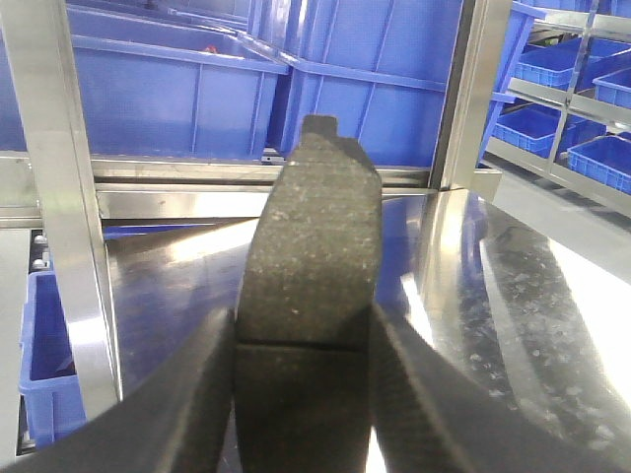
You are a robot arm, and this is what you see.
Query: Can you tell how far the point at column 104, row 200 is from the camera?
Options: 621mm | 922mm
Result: 621mm
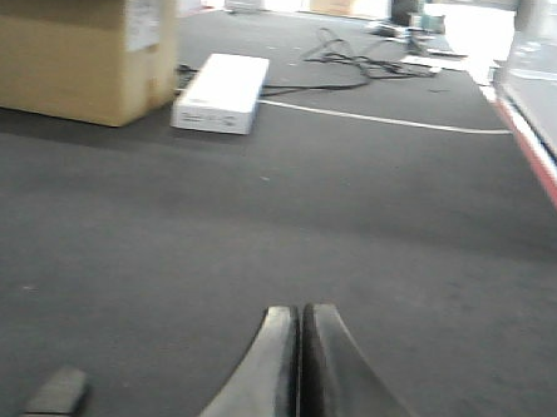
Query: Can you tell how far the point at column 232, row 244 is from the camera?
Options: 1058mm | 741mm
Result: 741mm
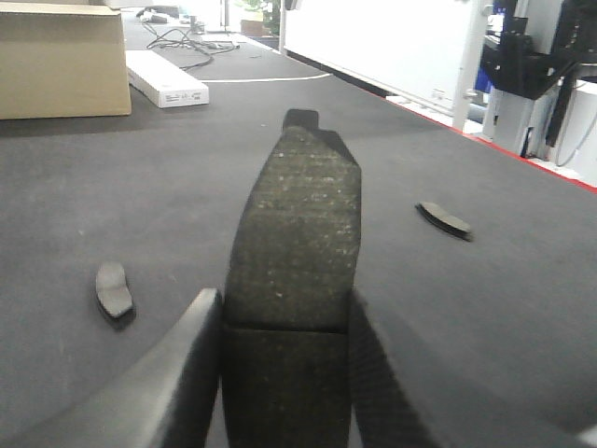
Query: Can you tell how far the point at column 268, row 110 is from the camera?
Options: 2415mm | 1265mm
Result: 1265mm
